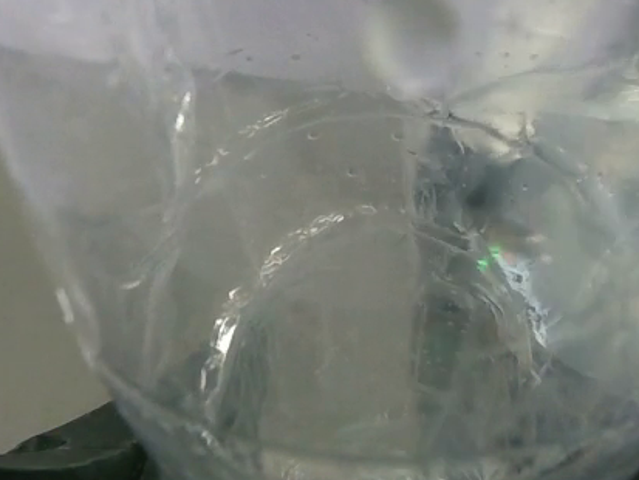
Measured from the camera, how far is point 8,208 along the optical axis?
24.80 inches

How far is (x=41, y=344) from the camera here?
1.749 ft

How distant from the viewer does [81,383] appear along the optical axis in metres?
0.51

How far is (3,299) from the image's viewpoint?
559 mm
